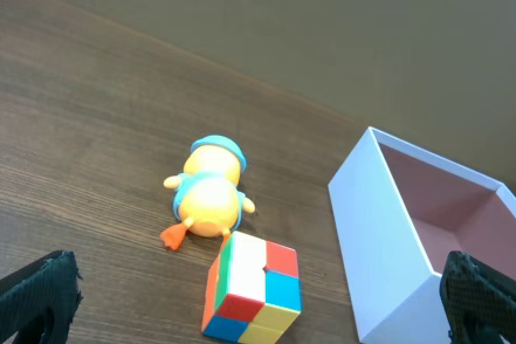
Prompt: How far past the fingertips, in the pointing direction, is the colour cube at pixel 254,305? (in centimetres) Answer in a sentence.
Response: Measured along the approach axis, the fingertips are short of the colour cube at pixel 254,305 by 9 cm.

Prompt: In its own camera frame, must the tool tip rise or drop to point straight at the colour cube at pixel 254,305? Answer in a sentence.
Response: In image space, the end effector points at the colour cube at pixel 254,305 after moving down.

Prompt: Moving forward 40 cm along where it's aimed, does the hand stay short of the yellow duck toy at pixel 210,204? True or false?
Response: False

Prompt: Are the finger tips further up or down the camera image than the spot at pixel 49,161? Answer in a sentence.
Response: In the camera image, the finger tips appear further down.

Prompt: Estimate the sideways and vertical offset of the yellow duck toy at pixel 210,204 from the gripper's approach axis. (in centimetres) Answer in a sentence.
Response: The alignment correction needed for the yellow duck toy at pixel 210,204 in the tool frame is 4 cm to the left and 10 cm down.

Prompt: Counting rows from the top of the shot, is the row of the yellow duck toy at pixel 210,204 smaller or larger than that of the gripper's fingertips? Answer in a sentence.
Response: The row number is smaller for the yellow duck toy at pixel 210,204.

